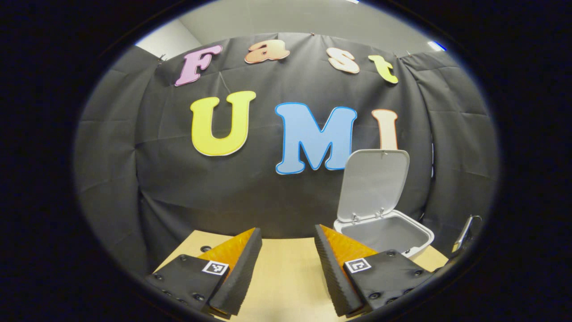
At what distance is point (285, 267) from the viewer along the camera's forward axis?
1.352 feet

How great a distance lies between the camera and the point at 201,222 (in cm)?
58.7

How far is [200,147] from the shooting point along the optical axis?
1.786 ft

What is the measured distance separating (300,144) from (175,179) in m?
0.62

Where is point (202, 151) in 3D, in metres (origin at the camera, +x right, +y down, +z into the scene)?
(-0.359, -0.064, 0.545)

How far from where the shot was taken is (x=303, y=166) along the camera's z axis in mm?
564

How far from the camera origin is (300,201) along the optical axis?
0.58 m

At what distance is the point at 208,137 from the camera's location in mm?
546

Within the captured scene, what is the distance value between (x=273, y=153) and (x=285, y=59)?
582mm

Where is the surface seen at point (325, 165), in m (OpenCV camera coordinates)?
(0.166, 0.002, 0.570)

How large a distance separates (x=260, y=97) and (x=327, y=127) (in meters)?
0.33

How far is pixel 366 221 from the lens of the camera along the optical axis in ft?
0.98

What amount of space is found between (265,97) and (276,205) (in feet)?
1.75

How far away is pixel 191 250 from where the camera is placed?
1.411 feet

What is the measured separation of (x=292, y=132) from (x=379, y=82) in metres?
0.66

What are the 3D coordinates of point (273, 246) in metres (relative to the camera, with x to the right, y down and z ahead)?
(-0.054, 0.422, 0.556)

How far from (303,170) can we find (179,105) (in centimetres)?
72.3

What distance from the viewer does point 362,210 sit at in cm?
30.5
